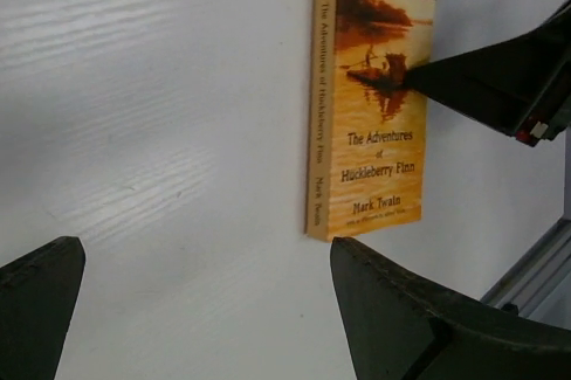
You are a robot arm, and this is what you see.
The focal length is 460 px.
Query: To get my fingers lined up with the book at x=372, y=14, which way and how far do I move sideways?
Result: 0.103 m to the right
Query: Advance the TCP 0.1 m along its approach direction: would it remain short of the book at x=372, y=14? True or false?
Result: true
